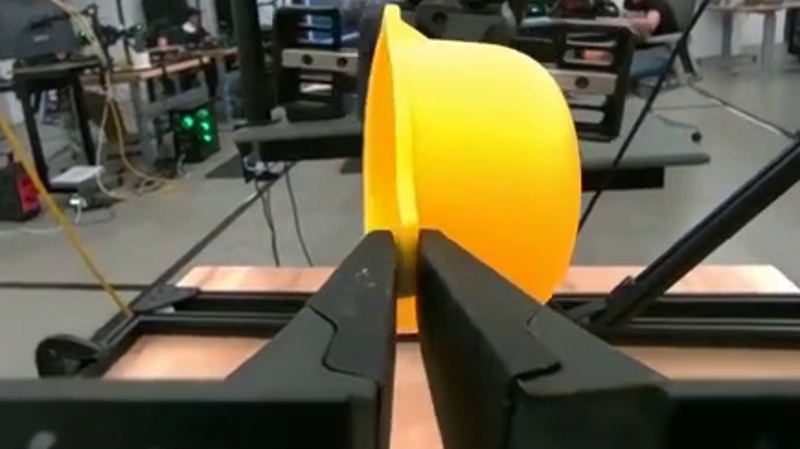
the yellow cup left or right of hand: right
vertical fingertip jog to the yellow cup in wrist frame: up: 1.3 cm
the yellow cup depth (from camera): 13.7 cm
